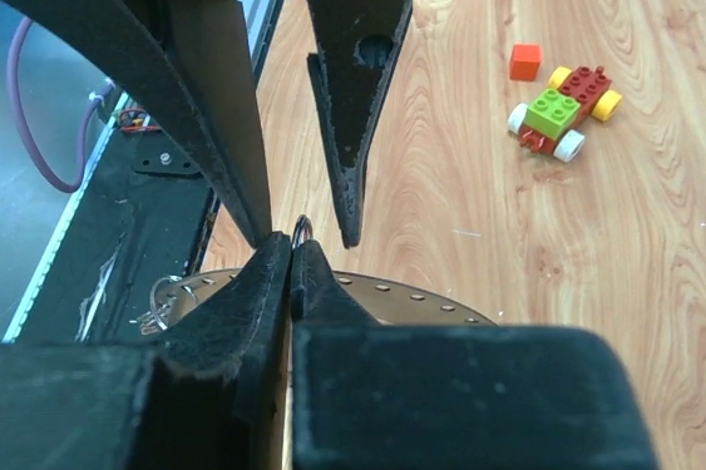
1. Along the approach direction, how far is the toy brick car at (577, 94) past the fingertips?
28.4 centimeters
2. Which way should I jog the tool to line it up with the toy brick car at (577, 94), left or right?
right
